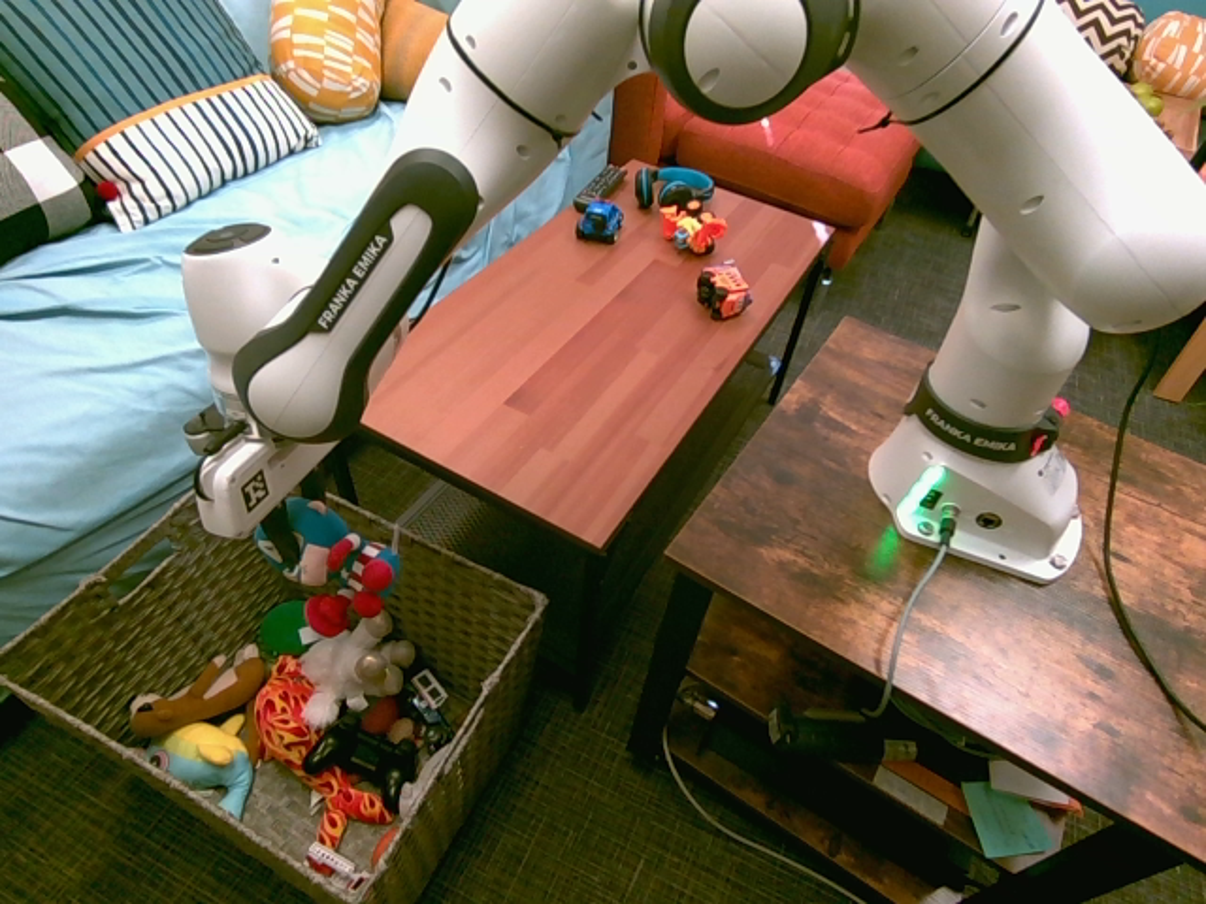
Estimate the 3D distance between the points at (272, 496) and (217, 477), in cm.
7.0
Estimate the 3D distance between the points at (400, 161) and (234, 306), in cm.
21.0
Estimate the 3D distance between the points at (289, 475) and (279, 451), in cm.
3.0
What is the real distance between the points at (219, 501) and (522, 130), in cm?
41.2
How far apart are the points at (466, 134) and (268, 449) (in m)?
0.36
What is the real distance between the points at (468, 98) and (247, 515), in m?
0.42
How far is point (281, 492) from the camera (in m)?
0.72
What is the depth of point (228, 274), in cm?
58.7
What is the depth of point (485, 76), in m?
0.48
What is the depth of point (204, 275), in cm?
58.9
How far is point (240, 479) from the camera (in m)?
0.66
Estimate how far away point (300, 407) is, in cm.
54.7
